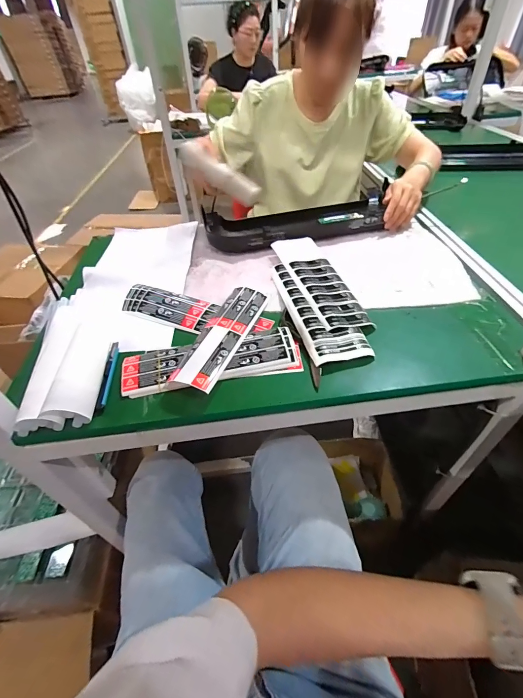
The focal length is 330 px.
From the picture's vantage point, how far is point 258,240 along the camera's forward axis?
0.70m

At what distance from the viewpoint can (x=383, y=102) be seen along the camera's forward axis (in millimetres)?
879

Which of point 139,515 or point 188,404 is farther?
point 139,515

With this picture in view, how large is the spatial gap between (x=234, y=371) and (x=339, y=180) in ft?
2.60

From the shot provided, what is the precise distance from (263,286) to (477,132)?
1.72 m

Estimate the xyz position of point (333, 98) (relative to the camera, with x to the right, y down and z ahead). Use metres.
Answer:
(0.184, -0.636, 0.840)

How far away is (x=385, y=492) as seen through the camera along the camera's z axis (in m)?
1.09

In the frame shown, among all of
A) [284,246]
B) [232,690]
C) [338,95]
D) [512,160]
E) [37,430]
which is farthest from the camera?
[512,160]

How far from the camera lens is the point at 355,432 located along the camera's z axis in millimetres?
1176

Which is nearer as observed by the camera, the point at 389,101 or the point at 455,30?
the point at 389,101

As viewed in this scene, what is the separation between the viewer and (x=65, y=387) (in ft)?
1.50

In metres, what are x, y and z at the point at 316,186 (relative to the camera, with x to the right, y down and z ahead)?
(0.164, -0.488, 0.991)

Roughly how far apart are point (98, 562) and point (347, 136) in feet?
4.16

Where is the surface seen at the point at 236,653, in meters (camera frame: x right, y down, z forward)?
(-0.019, 0.230, 0.249)

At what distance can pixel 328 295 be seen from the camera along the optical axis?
1.881ft

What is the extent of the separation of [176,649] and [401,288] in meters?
0.60

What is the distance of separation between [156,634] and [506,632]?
9.75 inches

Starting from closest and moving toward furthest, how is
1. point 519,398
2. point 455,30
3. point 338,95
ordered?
point 519,398 → point 338,95 → point 455,30

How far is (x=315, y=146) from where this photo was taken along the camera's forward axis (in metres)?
0.91

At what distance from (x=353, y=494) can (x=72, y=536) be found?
2.724ft

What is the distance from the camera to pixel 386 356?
0.51 meters

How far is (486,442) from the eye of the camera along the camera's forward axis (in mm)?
607

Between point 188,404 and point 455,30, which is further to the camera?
point 455,30
